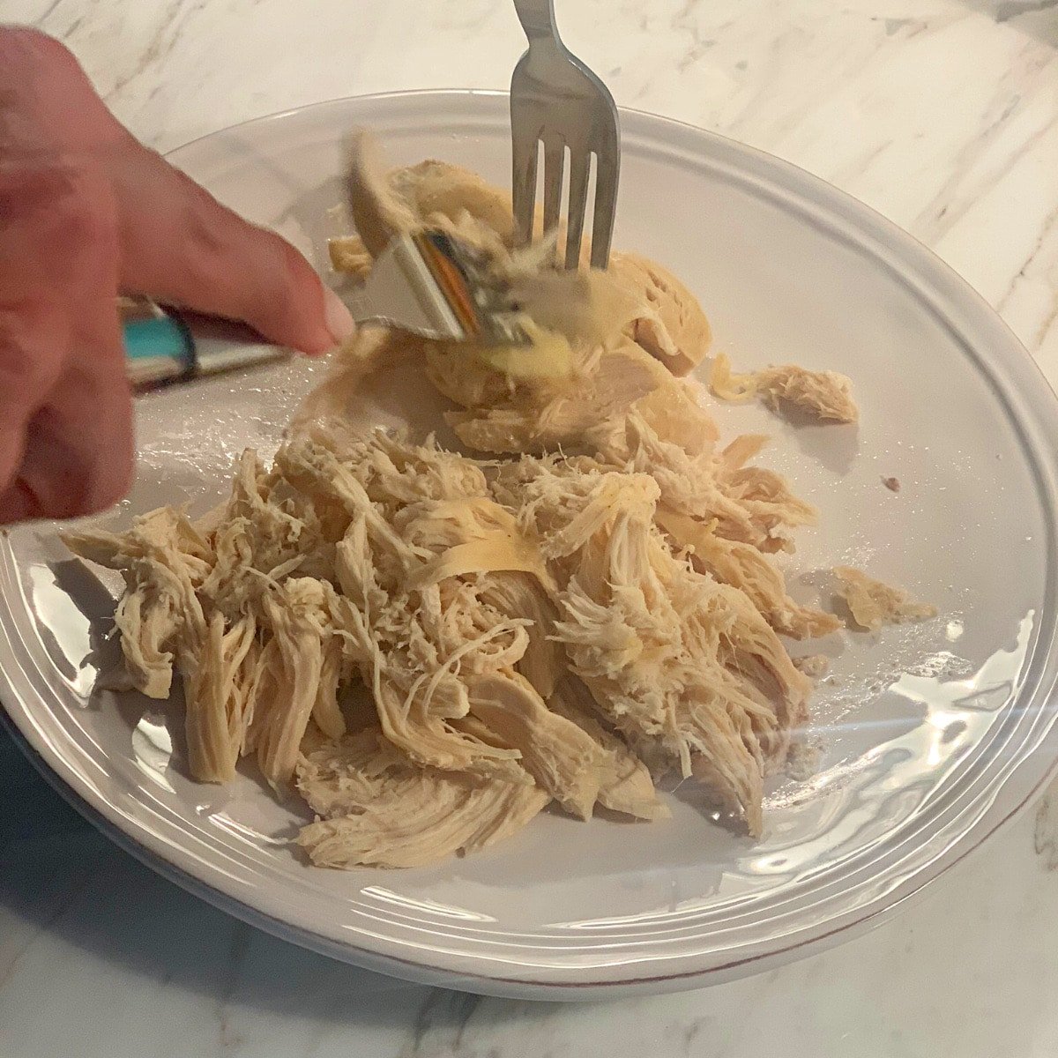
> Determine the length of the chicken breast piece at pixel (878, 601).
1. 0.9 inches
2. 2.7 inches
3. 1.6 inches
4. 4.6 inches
1. 0.9 inches
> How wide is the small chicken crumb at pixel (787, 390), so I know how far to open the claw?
0.5 inches
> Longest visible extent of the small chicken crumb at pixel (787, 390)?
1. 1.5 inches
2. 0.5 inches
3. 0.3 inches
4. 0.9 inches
1. 1.5 inches
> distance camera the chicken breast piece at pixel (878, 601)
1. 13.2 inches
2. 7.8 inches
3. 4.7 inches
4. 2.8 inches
1. 13.2 inches
